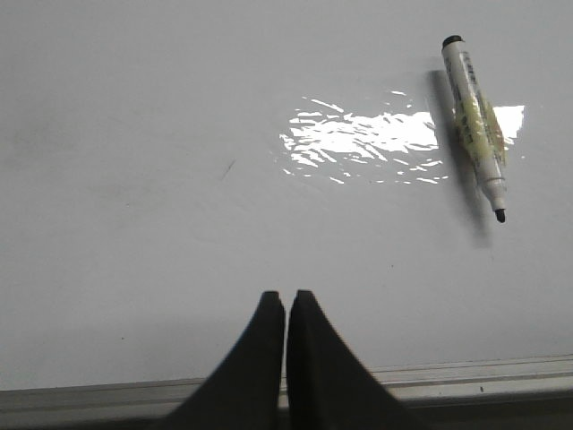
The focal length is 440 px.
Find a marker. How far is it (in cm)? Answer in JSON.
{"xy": [476, 121], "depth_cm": 27.4}
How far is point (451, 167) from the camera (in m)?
0.291
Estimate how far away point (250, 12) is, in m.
0.334
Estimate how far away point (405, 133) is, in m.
0.300
